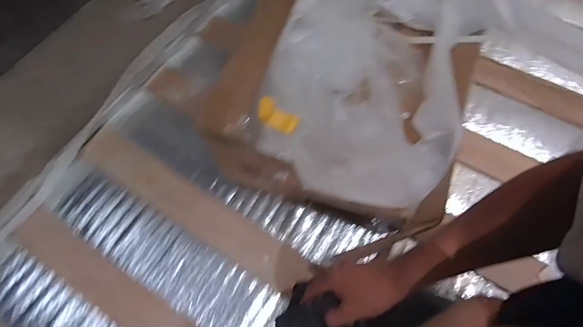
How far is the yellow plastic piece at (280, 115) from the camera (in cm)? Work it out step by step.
Opposite edges: (258, 102), (294, 130)
Real size ≈ 7.2 cm
Size in the image = √((294 − 258)² + (130 − 102)²) = 46 px
Focal length ≈ 340 px
Distance from the camera = focal length × real size / size in the image = 340 × 7.2 / 46 = 53.2 cm
